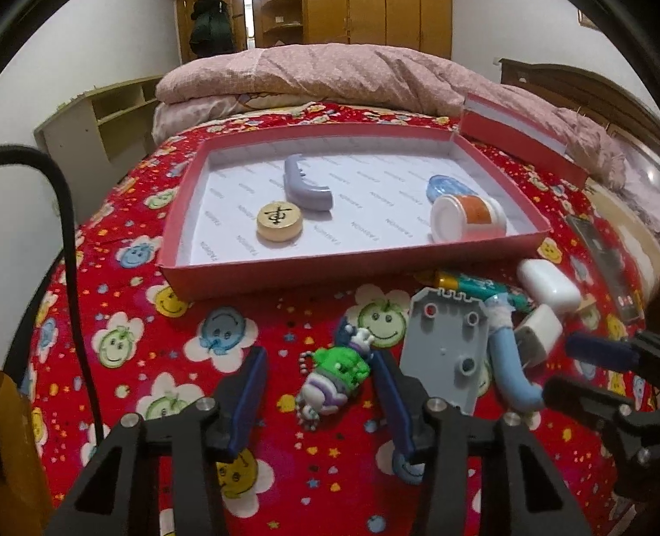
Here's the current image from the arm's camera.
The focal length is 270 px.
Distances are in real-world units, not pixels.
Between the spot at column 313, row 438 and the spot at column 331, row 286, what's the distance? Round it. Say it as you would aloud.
Eight centimetres.
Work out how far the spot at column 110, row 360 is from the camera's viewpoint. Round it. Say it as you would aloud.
Eleven centimetres.
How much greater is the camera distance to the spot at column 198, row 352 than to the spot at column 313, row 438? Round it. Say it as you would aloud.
Two centimetres.
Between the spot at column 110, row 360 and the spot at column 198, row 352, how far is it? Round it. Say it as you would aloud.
Six centimetres.
